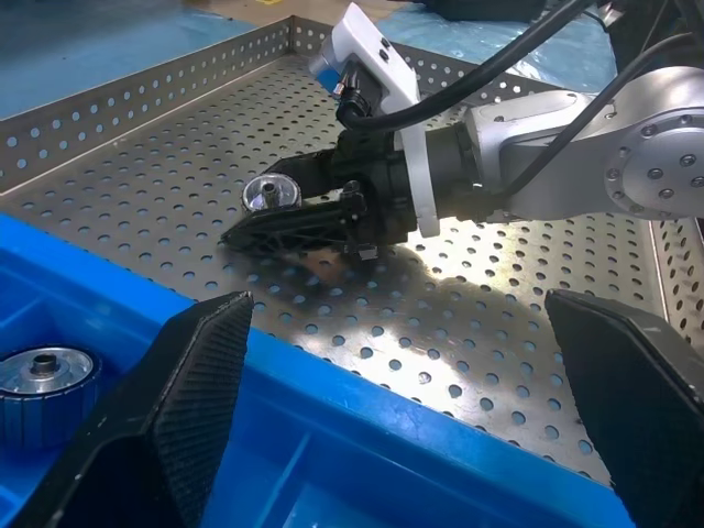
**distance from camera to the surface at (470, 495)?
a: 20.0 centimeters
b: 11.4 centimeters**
b

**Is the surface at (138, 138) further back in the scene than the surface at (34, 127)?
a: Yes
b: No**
a

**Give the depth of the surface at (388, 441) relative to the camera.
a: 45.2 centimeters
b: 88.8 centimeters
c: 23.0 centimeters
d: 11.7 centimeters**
d

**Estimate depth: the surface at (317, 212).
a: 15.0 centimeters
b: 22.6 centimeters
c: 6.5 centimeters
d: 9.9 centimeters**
b

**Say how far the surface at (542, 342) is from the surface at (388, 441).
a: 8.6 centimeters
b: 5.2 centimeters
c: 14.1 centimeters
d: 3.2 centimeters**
c

